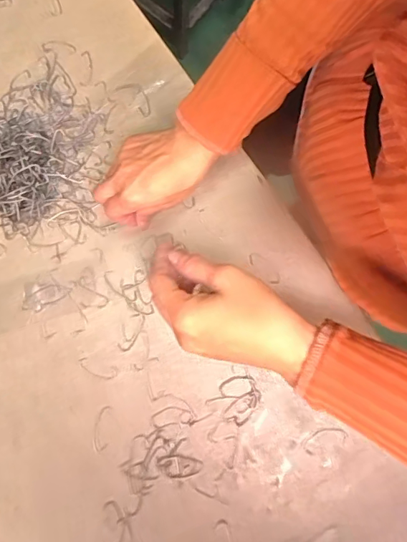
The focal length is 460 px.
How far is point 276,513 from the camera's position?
48.4 centimetres

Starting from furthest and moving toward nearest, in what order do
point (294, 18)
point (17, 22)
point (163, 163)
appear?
point (17, 22), point (163, 163), point (294, 18)

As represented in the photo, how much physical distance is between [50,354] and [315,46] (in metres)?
0.366

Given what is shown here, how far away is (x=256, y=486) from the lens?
482 mm

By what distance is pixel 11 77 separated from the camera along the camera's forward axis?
45.3cm

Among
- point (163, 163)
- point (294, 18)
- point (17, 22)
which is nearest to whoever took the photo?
point (294, 18)

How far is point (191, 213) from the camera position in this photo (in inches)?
18.54

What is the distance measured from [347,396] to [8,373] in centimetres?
31.5

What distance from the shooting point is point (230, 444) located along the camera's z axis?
1.568 ft

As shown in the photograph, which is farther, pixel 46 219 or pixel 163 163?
pixel 46 219

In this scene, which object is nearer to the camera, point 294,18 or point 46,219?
point 294,18

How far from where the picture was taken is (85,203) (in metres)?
0.463

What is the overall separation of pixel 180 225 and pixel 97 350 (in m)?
0.145

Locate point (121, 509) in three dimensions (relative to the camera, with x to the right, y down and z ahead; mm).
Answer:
(-78, 205, 476)

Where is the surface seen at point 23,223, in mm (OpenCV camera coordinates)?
(-183, -51, 455)

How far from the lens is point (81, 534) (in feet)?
1.556

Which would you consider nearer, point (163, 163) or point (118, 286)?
point (163, 163)

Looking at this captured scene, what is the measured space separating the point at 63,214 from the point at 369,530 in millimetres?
404

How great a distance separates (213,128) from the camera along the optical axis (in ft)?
1.167

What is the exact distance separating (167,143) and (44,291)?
7.80 inches

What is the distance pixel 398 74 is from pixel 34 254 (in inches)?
14.26

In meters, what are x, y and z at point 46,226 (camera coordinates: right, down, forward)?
(-0.160, -0.049, 0.460)

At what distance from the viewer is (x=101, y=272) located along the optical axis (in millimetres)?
468
